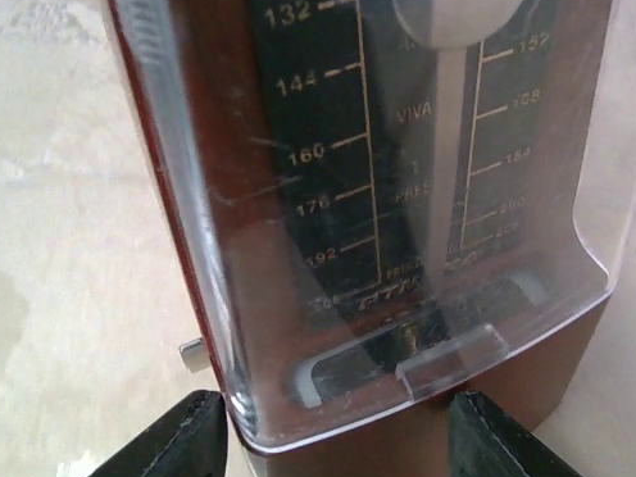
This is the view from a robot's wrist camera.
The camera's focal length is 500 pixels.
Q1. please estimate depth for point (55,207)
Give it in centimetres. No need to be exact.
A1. Maybe 20 centimeters.

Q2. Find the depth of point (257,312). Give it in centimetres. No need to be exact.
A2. About 7 centimeters.

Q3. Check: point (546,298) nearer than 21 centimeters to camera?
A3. Yes

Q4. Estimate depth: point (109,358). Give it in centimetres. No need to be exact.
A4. Estimated at 17 centimeters.

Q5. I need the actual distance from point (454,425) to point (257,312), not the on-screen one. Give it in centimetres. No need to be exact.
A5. Approximately 5 centimeters.

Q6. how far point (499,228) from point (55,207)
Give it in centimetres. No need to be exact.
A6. I'd say 18 centimeters.

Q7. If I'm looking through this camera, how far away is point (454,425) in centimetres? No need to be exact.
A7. About 9 centimeters from the camera.

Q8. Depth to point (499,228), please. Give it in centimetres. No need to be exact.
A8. 8 centimeters.

